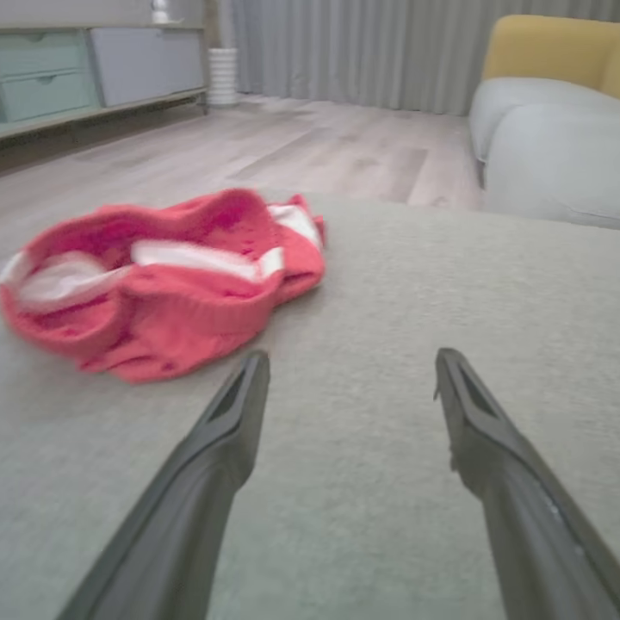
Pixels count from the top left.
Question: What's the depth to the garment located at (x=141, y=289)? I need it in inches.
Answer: 7.6 inches

